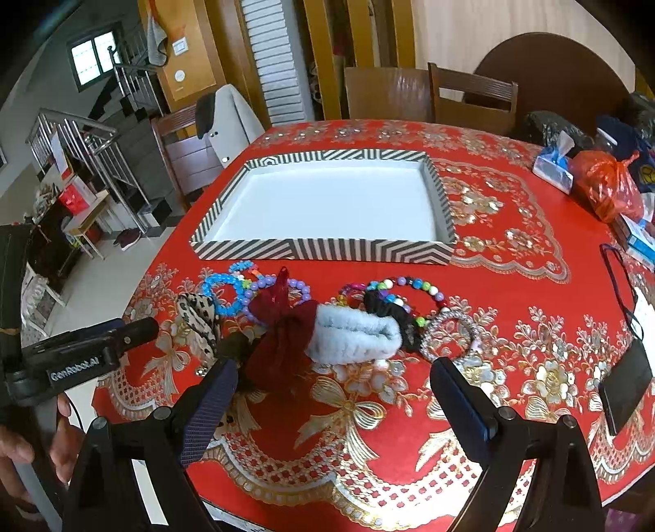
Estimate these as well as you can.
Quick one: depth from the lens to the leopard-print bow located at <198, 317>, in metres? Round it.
approx. 0.22m
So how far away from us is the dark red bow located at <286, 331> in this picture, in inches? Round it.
approx. 7in
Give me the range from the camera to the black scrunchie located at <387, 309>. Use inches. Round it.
approx. 8in
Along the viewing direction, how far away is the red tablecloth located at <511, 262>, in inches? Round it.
approx. 10in
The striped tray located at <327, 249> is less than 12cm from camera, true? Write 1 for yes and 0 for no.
0
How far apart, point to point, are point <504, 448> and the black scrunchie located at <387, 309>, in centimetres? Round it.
approx. 15cm
